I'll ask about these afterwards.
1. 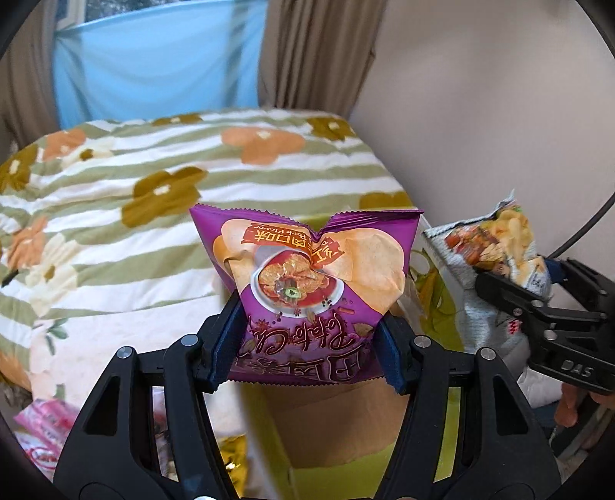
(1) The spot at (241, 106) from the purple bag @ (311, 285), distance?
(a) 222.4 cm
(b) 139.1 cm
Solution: b
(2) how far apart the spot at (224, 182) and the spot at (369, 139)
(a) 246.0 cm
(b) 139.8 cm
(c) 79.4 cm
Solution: c
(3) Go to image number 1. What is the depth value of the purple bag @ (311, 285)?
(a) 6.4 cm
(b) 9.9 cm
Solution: b
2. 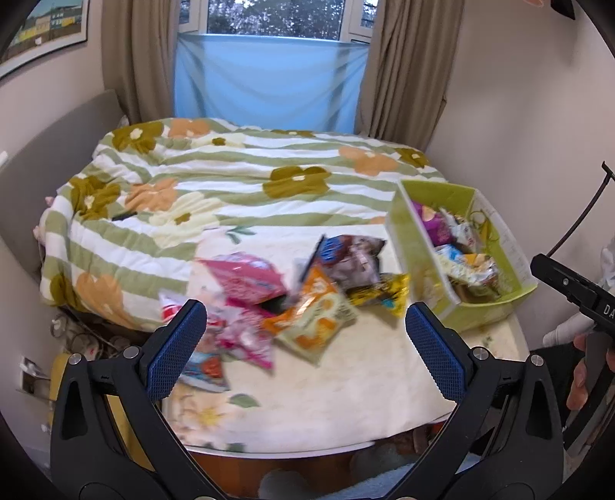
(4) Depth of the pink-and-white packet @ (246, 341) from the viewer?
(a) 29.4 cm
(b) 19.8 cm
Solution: a
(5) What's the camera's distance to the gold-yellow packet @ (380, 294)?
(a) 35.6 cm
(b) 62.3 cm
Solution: a
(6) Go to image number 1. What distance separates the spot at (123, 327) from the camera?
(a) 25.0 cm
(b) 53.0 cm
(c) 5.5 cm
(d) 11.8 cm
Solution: a
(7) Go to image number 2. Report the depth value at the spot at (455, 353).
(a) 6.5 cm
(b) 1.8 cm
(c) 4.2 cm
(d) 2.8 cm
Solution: a
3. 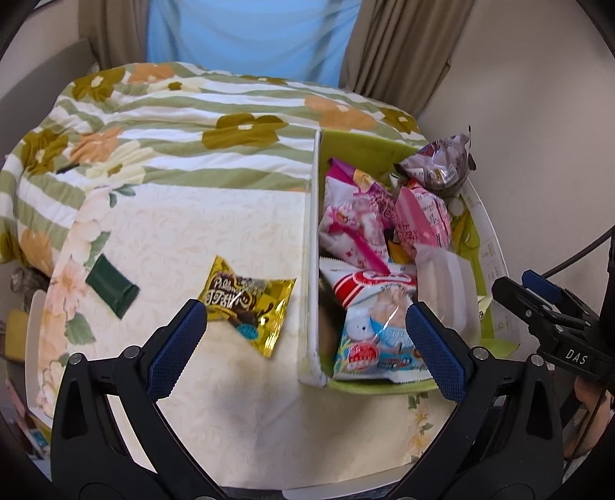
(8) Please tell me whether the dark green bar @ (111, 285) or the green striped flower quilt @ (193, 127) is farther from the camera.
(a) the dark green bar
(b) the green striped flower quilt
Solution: b
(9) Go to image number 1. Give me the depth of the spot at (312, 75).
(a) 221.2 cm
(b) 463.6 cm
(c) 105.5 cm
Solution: c
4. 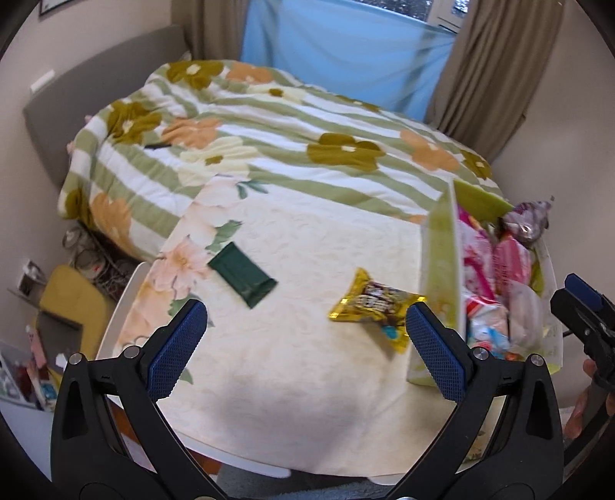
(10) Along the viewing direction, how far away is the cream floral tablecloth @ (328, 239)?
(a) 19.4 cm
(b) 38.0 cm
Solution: b
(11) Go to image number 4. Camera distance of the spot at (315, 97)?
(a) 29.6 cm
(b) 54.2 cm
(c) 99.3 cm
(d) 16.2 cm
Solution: c
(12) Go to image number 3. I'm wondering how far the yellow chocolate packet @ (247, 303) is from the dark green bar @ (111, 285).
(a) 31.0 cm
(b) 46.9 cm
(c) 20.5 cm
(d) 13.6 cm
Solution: c
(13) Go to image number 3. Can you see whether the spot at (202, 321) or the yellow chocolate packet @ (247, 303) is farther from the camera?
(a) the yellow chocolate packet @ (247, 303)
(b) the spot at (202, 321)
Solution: a
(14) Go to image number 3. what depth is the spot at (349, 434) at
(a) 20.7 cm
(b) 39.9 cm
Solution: a
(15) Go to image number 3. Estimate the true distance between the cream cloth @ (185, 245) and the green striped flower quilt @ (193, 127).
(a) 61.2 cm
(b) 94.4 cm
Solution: a
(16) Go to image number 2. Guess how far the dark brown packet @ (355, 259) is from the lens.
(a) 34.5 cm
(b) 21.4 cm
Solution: a
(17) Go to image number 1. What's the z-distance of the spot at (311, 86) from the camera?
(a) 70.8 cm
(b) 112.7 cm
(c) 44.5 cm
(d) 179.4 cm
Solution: b
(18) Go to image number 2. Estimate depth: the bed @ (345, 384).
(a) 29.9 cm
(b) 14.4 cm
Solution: a
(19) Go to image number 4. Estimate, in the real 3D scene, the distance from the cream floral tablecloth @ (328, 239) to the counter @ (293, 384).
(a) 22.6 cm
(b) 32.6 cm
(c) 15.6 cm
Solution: a
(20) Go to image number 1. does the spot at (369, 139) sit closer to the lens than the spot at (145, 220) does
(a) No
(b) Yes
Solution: a
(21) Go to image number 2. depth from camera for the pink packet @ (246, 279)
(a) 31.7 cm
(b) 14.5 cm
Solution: a
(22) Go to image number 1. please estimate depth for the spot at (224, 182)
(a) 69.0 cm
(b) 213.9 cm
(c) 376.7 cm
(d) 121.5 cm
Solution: a
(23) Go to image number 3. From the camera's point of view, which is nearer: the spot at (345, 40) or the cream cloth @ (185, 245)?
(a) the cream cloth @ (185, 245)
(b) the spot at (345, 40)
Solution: a
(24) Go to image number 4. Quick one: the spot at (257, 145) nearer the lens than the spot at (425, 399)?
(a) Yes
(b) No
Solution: b
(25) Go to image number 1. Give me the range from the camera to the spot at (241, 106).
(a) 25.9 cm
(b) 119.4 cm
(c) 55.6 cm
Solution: b
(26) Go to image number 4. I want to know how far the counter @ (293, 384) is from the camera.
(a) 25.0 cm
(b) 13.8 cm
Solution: a
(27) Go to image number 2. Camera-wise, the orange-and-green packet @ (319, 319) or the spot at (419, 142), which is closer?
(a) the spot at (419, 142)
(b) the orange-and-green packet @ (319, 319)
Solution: b
